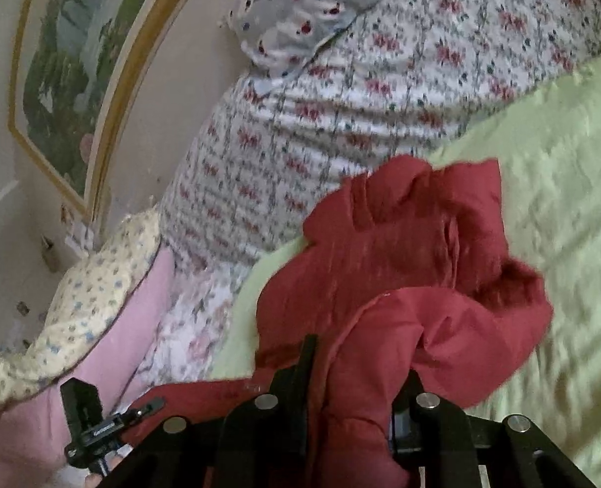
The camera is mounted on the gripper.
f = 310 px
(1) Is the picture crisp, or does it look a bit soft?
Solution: It looks somewhat soft and grainy, with fine details smeared in places.
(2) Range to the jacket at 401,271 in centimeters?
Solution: 32.6 cm
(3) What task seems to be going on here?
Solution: Handling or folding a red garment
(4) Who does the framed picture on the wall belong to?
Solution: The photo can't tell me who owns the framed picture.
